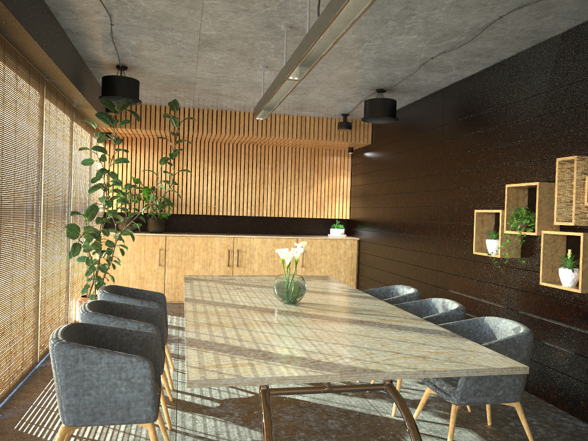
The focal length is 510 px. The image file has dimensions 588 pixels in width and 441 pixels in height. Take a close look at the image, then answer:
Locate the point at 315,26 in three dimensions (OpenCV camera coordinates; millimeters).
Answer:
(145, -1306, 3431)

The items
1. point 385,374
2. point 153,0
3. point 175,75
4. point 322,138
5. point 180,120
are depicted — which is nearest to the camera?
point 385,374

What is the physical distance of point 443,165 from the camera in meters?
6.89

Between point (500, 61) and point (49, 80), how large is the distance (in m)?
4.96

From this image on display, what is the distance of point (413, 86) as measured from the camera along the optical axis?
6.95 m

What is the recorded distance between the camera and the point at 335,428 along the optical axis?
4.10 meters

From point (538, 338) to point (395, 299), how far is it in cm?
140

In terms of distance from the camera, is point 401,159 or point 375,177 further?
point 375,177

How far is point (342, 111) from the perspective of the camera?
8.71 m

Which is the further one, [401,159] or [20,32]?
[401,159]

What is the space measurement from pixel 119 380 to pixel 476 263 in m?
4.44

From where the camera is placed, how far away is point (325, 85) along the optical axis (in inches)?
277

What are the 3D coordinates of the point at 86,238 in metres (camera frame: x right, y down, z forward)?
(-2.68, 0.23, 6.59)

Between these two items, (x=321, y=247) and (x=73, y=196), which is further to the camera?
(x=321, y=247)

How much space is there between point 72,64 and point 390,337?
4510mm

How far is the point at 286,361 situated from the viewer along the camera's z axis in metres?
2.71

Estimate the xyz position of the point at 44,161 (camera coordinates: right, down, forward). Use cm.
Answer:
(-267, -63, 545)

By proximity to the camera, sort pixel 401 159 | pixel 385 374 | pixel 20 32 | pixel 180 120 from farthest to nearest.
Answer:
pixel 180 120, pixel 401 159, pixel 20 32, pixel 385 374

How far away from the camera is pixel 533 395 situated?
502cm

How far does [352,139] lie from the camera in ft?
31.0

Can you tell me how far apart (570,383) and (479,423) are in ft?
3.23

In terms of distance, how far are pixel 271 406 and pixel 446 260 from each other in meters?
3.32

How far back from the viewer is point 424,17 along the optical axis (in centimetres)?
452
